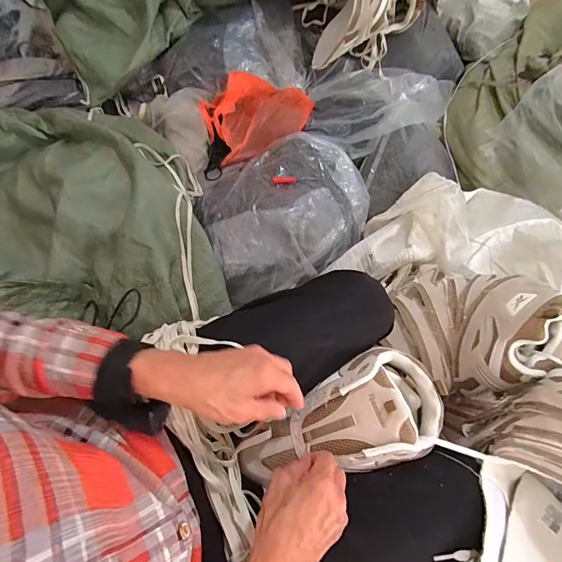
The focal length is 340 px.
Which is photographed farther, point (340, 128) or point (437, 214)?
point (340, 128)

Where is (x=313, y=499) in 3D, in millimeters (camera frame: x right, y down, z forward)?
(28, 187, 295)

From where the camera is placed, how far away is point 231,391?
290mm

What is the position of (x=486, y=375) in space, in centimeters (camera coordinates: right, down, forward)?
(25.1, 11.6, 42.0)

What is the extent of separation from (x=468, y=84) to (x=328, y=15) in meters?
0.41

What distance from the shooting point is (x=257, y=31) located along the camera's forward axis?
91.3 cm

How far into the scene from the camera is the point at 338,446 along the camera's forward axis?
37.1 cm

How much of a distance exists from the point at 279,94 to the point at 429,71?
16.53 inches

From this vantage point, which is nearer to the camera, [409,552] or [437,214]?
[409,552]

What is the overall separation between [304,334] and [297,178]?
429 millimetres

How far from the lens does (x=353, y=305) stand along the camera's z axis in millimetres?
428

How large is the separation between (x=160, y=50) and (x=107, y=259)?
595 millimetres

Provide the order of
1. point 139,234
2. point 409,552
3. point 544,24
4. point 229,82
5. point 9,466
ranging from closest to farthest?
point 9,466 < point 409,552 < point 139,234 < point 229,82 < point 544,24

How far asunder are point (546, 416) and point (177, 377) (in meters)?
0.39

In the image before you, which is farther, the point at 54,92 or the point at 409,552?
the point at 54,92

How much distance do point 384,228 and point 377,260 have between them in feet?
0.29

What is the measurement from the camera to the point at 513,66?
0.86m

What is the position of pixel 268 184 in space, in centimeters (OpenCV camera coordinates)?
(-2.6, -20.6, 73.2)

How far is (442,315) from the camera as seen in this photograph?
18.39 inches

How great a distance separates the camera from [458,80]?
0.94 metres

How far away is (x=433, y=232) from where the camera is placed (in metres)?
0.73

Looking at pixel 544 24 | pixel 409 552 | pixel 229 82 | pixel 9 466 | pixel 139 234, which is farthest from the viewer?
pixel 544 24

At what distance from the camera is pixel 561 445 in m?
0.35
